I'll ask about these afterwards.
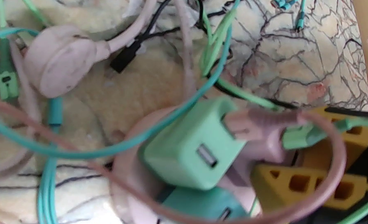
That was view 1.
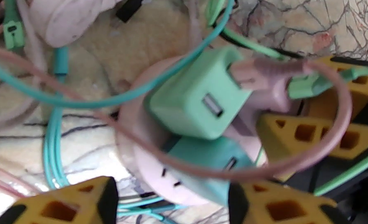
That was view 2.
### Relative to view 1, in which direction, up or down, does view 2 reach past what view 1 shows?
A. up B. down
B. down

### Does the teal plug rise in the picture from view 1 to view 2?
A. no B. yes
B. yes

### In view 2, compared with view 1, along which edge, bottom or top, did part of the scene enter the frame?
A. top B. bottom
B. bottom

